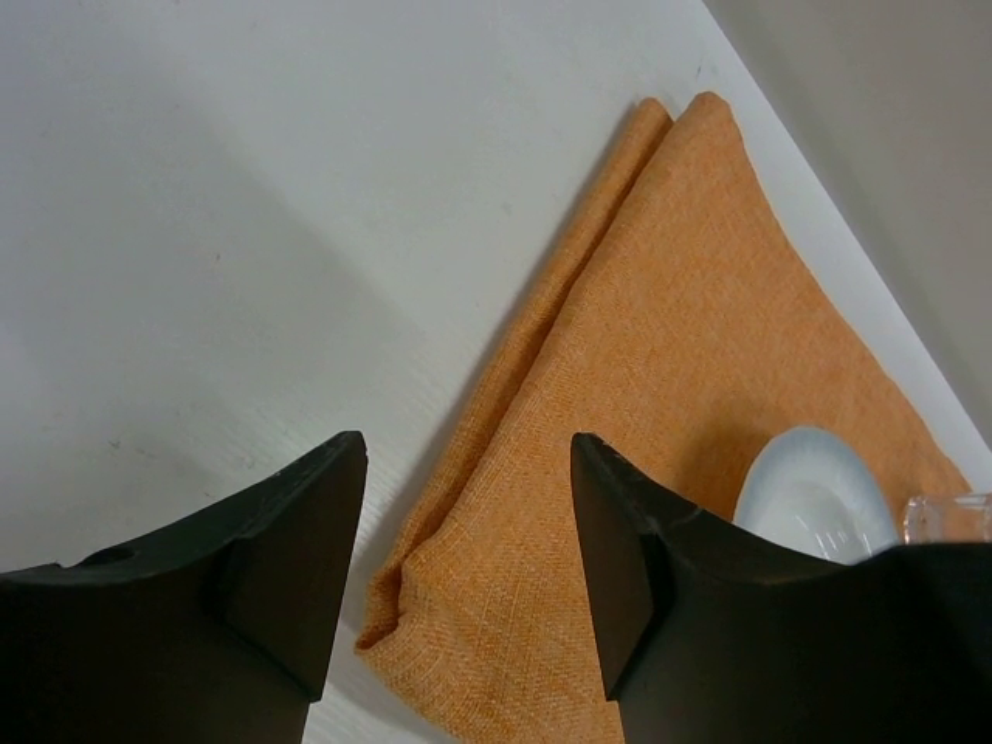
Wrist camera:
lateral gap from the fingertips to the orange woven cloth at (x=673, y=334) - Right by 101 mm
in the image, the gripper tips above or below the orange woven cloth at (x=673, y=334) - Below
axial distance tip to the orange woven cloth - 146 mm
